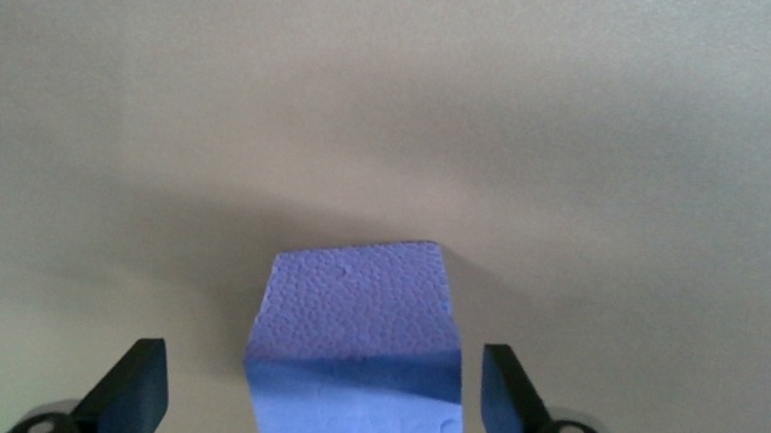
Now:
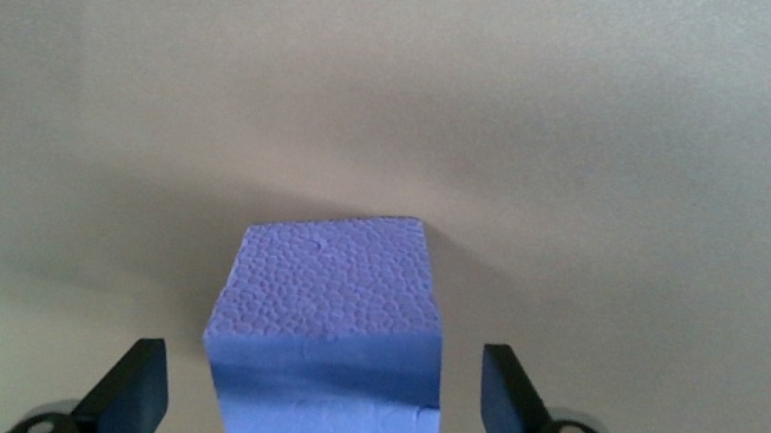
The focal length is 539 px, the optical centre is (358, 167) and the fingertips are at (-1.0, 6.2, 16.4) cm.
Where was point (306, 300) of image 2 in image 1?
[335, 324]
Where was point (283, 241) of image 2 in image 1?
[310, 267]
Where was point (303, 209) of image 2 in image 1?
[328, 236]
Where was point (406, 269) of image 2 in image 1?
[426, 292]
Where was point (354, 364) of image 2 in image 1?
[381, 383]
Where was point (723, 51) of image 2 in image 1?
[723, 53]
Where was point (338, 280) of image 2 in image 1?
[363, 304]
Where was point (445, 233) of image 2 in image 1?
[461, 255]
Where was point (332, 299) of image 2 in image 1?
[359, 322]
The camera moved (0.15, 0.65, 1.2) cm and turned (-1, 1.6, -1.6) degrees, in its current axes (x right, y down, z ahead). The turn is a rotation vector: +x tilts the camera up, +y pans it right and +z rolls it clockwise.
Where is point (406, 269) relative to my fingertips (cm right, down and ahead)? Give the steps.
In image 1: (426, 292)
Lens distortion: small
Without the rotation = (426, 292) rotated by (1, -1.6, 1.6) degrees = (407, 283)
Shift in y = 283 - 269 = 14 px
Pixels from centre = 283 - 167 = 116 px
Depth = (focal length × move down - pixels from centre × move ahead) / shift = (539 × 0.65 - 116 × 1.2) / 14 = (350.35 - 139.2) / 14 = 211.15 / 14 = 15.1 cm
Right of the camera = (x - centre x) × depth / focal length = (406 - 358) × 15.1 / 539 = 1.3 cm
Down from the camera = (y - centre y) × depth / focal length = (269 - 167) × 15.1 / 539 = 2.9 cm
From the fingertips = (right, down, depth) - fingertips = (1.3, 2.9, 15.1) - (-1.0, 6.2, 16.4) = (2.3, -3.3, -1.3) cm
Between the fingers? no
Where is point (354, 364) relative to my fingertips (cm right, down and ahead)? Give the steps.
In image 1: (381, 383)
Lens distortion: small
Without the rotation = (381, 383) rotated by (1, -1.6, 1.6) degrees = (360, 372)
Shift in y = 372 - 364 = 8 px, too small to triangulate
Depth by eye ≈ 13.4 cm
Right of the camera = (x - centre x) × depth / focal length = (354 - 358) × 13.4 / 539 = -0.1 cm
Down from the camera = (y - centre y) × depth / focal length = (364 - 167) × 13.4 / 539 = 4.9 cm
From the fingertips = (right, down, depth) - fingertips = (-0.1, 4.9, 13.4) - (-1.0, 6.2, 16.4) = (0.9, -1.3, -3.0) cm
Between the fingers? maybe
